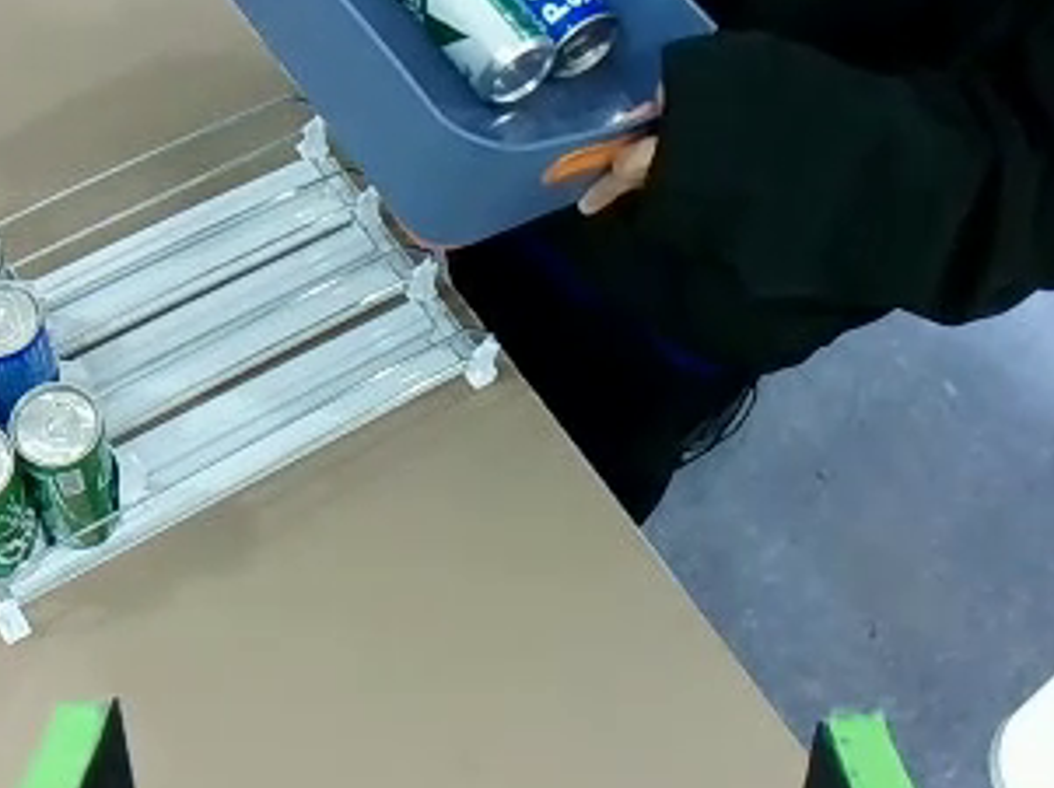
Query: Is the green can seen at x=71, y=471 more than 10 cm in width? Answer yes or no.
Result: no
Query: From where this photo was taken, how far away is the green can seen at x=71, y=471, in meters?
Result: The depth is 0.677 m.
